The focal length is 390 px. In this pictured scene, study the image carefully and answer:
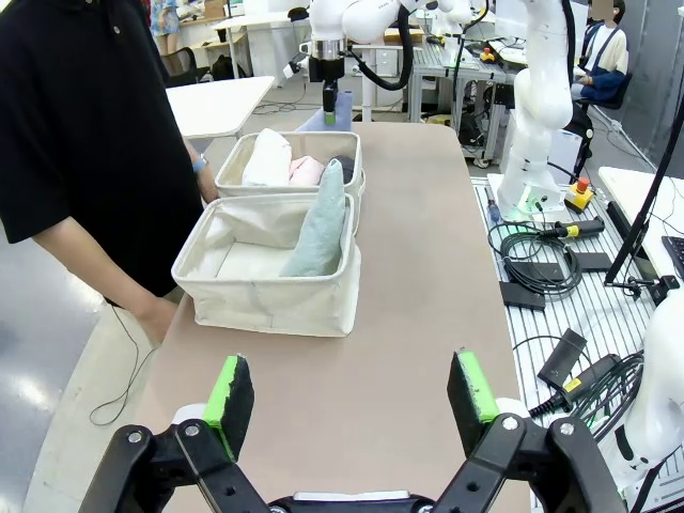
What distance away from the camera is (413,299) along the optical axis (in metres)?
0.671

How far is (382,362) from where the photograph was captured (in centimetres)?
58.7

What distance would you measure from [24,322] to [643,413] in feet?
8.993

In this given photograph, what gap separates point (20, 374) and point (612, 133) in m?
5.239

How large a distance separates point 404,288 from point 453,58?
212.8 centimetres

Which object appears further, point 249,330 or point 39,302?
point 39,302

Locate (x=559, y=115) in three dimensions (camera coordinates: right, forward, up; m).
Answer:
(0.535, 0.797, 0.354)

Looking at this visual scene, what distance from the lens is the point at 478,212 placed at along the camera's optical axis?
32.97 inches

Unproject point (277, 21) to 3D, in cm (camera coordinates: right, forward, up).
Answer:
(-60.2, 317.0, 227.2)

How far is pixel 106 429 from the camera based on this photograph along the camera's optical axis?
1.346 meters

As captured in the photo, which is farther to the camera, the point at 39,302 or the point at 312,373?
the point at 39,302

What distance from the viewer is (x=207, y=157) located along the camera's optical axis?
2.991m

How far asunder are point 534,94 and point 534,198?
313mm

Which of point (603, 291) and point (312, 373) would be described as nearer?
point (312, 373)

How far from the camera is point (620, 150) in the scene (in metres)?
2.924

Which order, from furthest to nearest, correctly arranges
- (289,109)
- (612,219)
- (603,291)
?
(289,109), (612,219), (603,291)

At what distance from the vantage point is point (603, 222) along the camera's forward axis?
97.0cm

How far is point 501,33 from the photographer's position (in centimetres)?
220.1

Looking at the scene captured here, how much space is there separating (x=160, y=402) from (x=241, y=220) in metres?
0.366

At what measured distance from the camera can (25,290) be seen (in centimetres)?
197.6

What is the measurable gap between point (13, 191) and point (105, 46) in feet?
0.951

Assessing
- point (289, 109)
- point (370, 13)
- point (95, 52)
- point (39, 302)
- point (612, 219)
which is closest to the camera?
point (95, 52)

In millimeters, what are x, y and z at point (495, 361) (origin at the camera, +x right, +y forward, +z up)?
(248, 573, -162)
